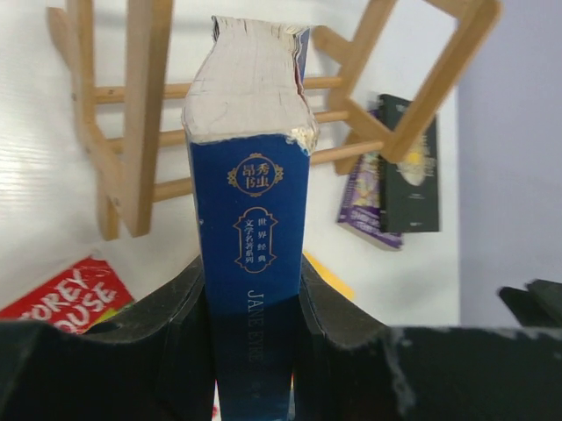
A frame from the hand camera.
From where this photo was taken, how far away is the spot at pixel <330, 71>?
56.9 centimetres.
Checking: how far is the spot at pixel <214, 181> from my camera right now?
7.6 centimetres.
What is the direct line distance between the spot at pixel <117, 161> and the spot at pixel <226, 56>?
24.1 centimetres.
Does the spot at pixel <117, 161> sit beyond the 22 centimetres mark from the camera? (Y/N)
Y.
